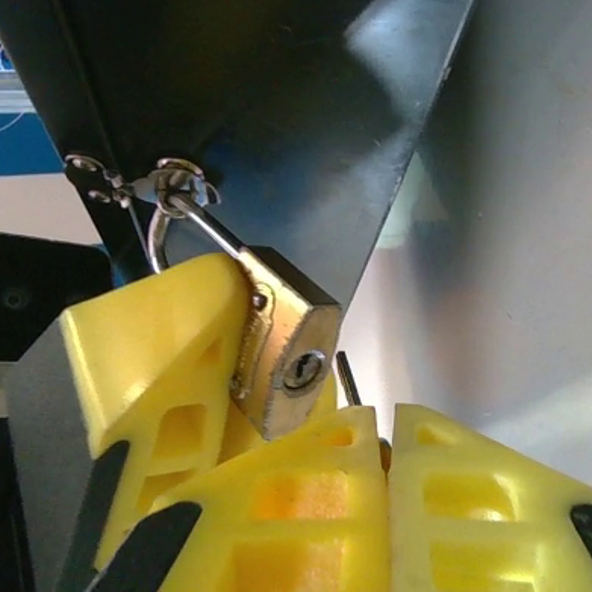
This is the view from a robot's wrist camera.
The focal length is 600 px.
1. Should the hand be moved left or right to match up with the padlock at (283, 339)?
Left
